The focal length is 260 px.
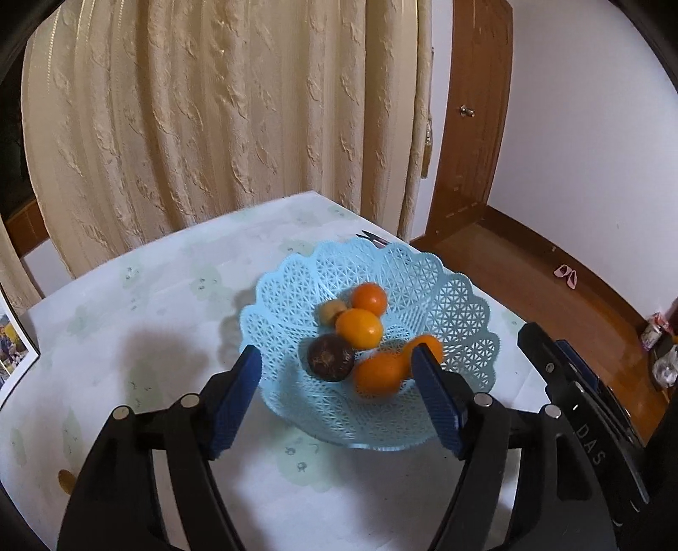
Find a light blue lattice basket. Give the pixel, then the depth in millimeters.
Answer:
(458, 310), 239 millimeters

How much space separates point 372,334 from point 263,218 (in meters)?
0.306

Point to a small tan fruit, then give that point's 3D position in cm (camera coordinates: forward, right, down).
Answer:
[332, 312], at (25.1, -0.4, 3.1)

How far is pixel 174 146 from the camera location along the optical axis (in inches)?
16.05

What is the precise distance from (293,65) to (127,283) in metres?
0.647

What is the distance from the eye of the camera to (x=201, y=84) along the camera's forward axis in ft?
1.387

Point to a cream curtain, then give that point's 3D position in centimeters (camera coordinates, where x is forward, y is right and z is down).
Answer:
[212, 127], at (49.7, -29.7, -36.5)

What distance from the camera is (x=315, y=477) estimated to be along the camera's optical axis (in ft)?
0.502

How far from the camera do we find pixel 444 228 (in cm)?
176.4

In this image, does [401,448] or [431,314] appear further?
[431,314]

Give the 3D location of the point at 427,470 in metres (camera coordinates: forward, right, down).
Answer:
(0.154, 0.071, 0.148)

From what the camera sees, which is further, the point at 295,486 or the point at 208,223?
the point at 208,223

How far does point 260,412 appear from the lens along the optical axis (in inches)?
7.59

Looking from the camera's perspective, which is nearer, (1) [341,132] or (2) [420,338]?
(2) [420,338]

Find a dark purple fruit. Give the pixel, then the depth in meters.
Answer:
[331, 357], 0.205 meters

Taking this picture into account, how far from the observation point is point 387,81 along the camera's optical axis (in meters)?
0.634

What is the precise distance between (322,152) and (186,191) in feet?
1.333

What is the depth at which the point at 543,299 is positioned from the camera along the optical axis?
1.417 metres

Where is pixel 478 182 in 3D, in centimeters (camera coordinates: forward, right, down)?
(174.8, 112.4, -77.8)

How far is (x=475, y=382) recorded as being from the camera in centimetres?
17.0

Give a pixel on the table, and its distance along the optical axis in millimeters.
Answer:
(148, 318), 260 millimeters

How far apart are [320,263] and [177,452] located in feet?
0.791
